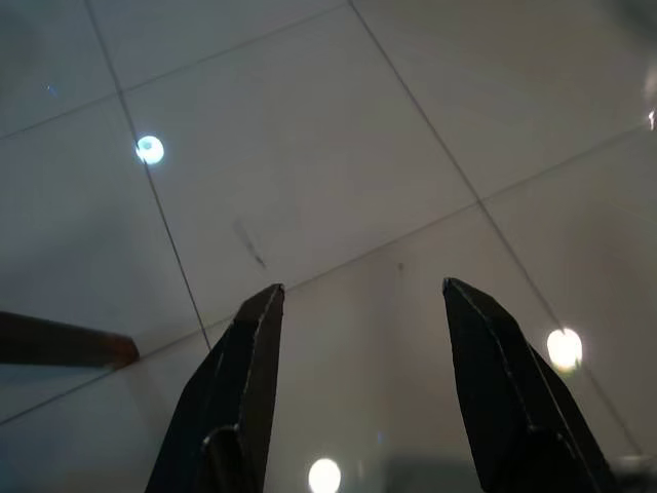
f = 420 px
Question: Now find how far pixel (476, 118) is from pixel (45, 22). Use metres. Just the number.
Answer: 0.933

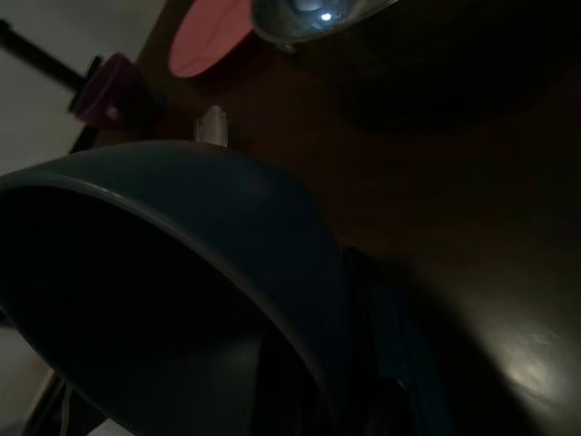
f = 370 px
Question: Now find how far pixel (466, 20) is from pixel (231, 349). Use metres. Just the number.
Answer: 0.153

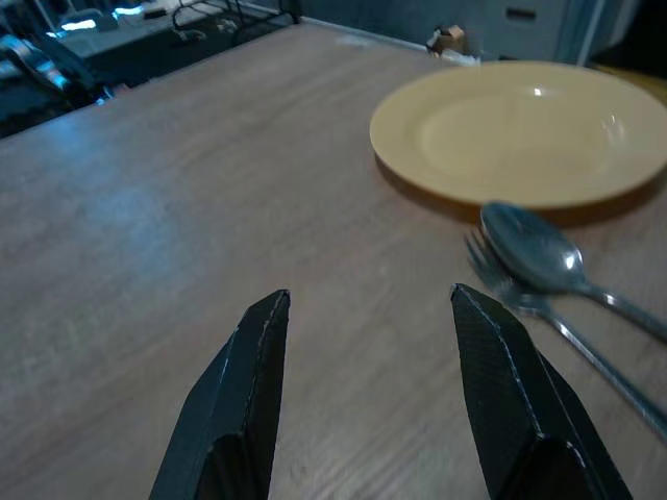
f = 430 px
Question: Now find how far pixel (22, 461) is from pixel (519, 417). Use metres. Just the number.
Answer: 0.216

